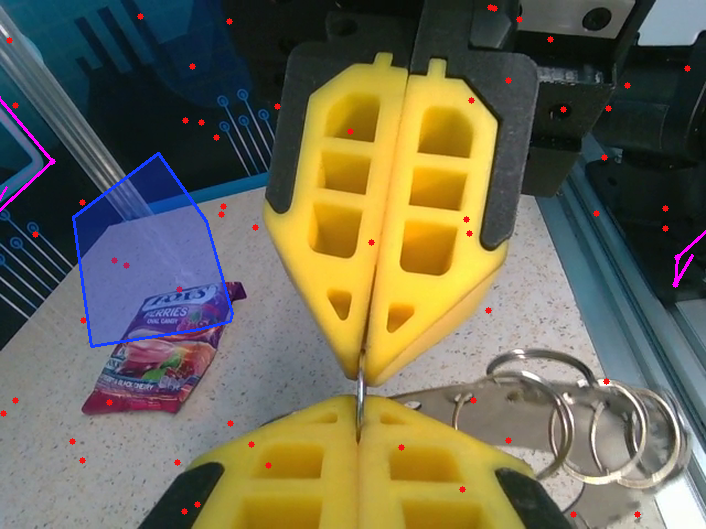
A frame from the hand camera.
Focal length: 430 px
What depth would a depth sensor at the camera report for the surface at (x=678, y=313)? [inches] about 12.1 in
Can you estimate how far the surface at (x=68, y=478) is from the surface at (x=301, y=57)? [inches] about 17.2 in
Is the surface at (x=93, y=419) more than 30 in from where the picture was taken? nope
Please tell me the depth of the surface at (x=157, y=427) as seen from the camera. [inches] about 15.2 in
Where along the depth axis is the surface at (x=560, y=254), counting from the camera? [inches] about 15.3 in
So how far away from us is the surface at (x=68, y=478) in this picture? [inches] about 14.7 in
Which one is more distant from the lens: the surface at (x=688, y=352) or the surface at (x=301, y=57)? the surface at (x=688, y=352)
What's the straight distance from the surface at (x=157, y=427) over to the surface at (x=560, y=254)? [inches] about 15.7 in
